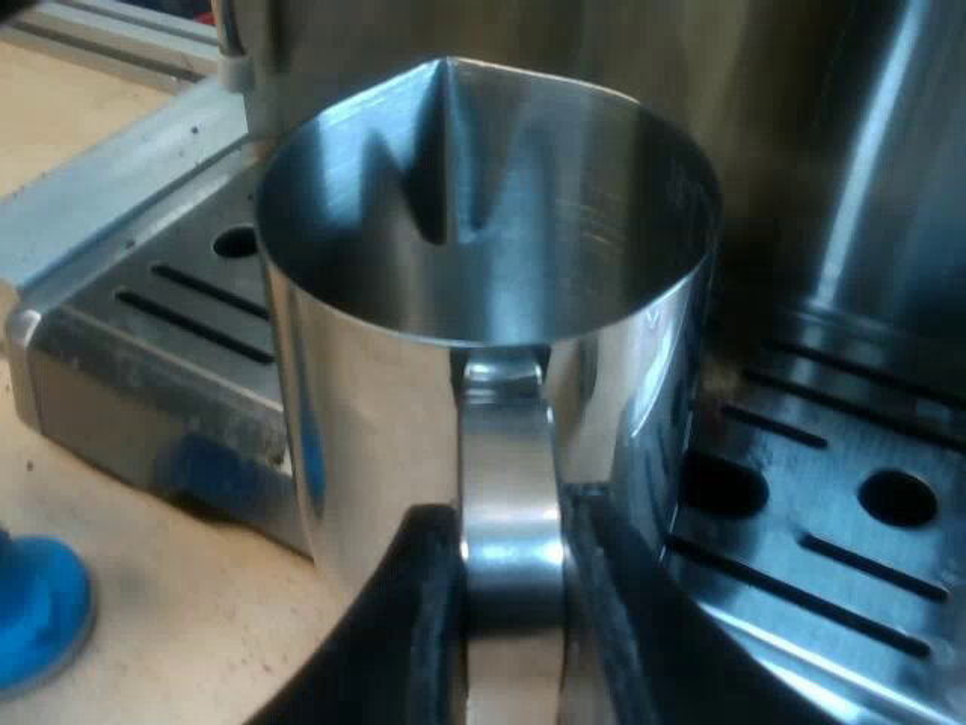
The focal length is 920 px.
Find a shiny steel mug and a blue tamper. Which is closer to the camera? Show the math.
Shiny steel mug: at (483, 287), depth: about 23.3 cm
Blue tamper: at (38, 604), depth: about 26.9 cm
Compare the depths: 23.3 < 26.9
Closer: shiny steel mug
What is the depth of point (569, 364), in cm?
15.1
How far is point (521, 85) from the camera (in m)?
0.21
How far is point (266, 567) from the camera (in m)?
0.29
